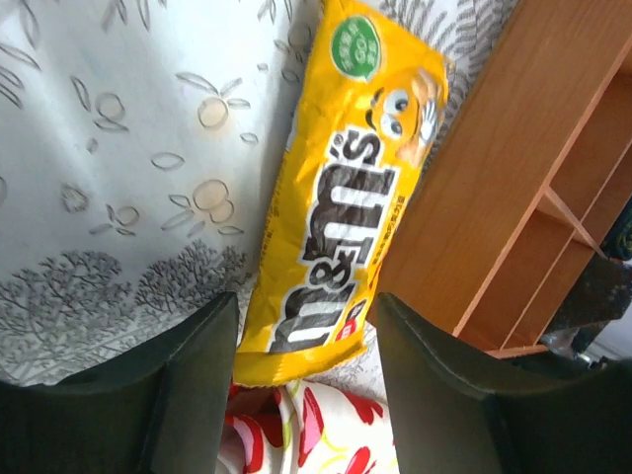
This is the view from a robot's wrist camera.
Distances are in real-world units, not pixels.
What's the straight distance from point (316, 391) over to point (455, 304)?
Answer:
About 7 centimeters
Between point (455, 304) and point (368, 193), which is at greater depth?
Answer:
Point (455, 304)
Has the reddish-brown wooden tray at (525, 168) got more than 41 centimeters of space between it and the camera? (yes/no)
Answer:
No
distance the reddish-brown wooden tray at (525, 168) and point (38, 212)
Answer:
About 17 centimeters
What depth would a depth sensor at the camera report for point (454, 319)?
Answer:
About 18 centimeters
Find the distance between point (316, 391) and the camera.
Answer:
About 18 centimeters
Could you tell me how far apart point (434, 186) and point (454, 319) really are?
Answer:
About 6 centimeters
Which is farther from the spot the photo was taken from, point (577, 41) or point (38, 212)?
Answer:
Point (577, 41)
